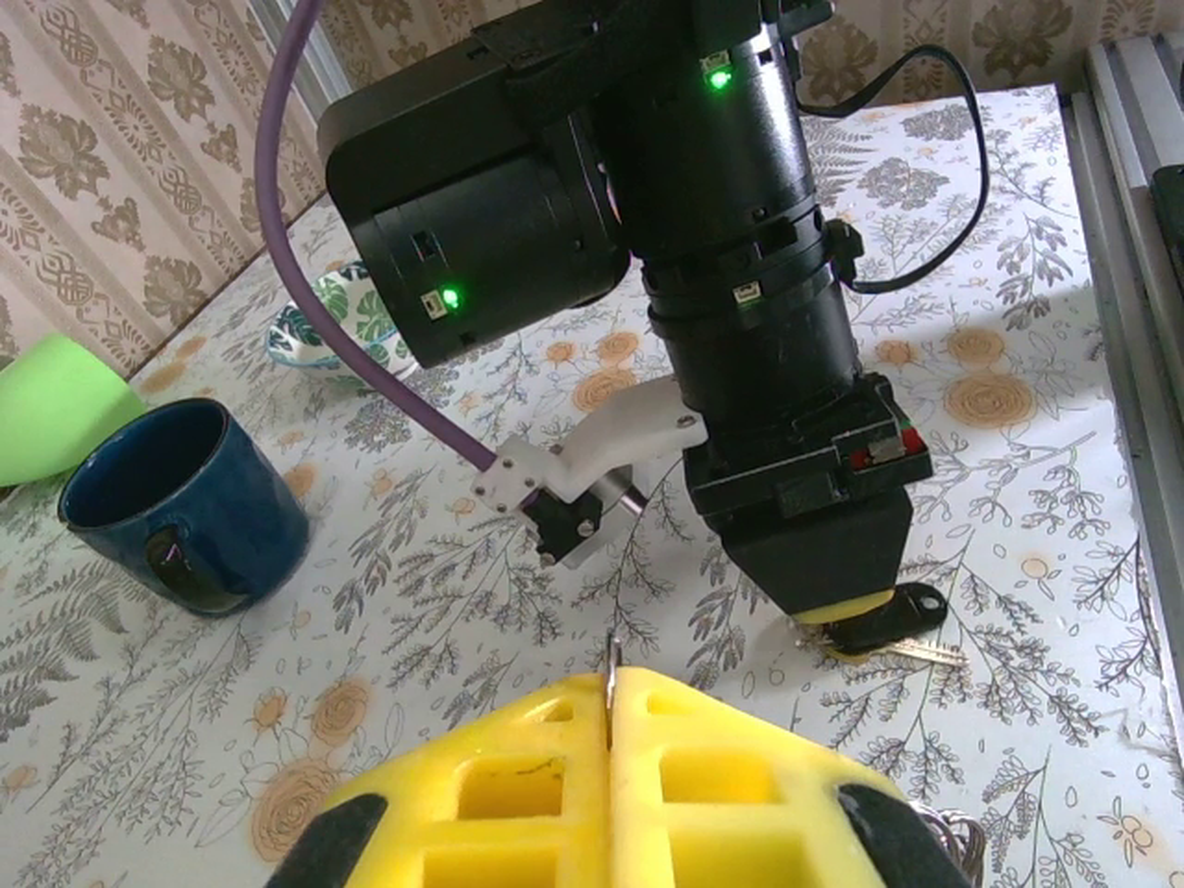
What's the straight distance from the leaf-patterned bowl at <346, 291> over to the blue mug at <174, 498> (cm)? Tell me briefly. Roughly 24.0 centimetres.
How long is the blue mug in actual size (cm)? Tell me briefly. Approximately 11.7 centimetres.
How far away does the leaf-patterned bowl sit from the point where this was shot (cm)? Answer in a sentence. I'd say 52.2 centimetres.
